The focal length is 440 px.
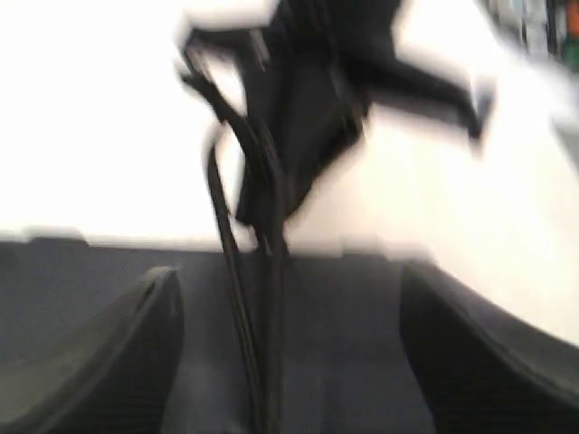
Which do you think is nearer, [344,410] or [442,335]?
[442,335]

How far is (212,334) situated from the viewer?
8.47 inches

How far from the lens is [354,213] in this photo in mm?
360

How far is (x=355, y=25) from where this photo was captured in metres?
0.195

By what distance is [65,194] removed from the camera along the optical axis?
0.321 metres

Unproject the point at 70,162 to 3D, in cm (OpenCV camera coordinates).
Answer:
(-16.5, -2.6, 34.0)

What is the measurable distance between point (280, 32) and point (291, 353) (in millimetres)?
153

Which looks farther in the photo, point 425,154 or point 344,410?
point 425,154

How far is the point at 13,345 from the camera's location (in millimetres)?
191

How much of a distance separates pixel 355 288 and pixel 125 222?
16.9cm

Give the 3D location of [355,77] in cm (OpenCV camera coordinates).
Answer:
(2.9, -5.1, 19.1)

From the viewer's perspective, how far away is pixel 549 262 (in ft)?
1.212

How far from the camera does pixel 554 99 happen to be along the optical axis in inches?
21.89

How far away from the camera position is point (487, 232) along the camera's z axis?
14.77 inches

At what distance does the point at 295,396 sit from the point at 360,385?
0.033m

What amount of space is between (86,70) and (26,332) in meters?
0.290

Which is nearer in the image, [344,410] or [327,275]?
[344,410]

